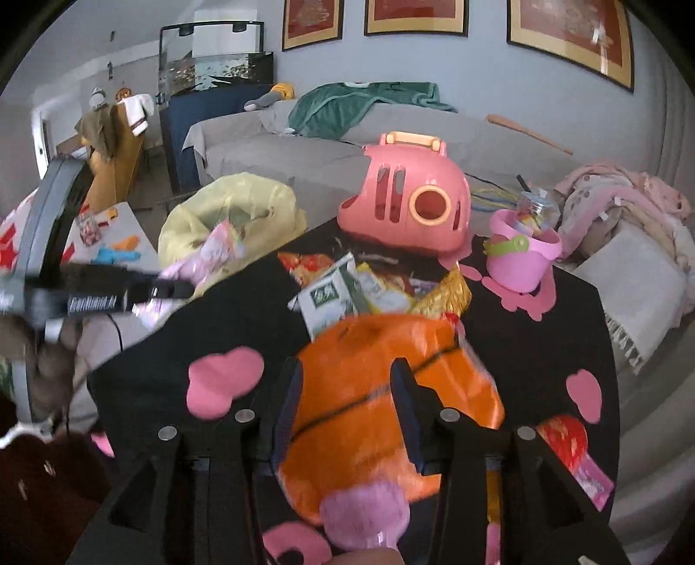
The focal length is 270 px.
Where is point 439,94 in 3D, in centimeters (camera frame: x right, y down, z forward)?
(51.8, -110.6, 109.6)

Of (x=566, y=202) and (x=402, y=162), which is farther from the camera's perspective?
(x=566, y=202)

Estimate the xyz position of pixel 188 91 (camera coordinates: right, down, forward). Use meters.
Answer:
(-1.237, -1.604, 1.369)

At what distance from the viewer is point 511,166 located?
89.0cm

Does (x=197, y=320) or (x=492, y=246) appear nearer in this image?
(x=197, y=320)

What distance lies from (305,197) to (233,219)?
0.511 m

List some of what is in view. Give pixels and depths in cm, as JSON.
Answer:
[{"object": "orange bag", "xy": [382, 391], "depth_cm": 13.9}]

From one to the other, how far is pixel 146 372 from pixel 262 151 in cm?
132.9

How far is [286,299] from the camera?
31.2cm

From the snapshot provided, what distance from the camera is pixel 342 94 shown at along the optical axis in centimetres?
130.2

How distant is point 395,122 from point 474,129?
42.6 cm

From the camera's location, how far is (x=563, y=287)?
1.122 feet

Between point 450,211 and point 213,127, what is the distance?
191.3 centimetres

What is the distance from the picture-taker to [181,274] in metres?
0.193

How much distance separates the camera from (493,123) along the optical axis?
3.091 feet

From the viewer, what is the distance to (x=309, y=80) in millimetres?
1585

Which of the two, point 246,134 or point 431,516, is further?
point 246,134

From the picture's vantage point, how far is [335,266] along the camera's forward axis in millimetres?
279
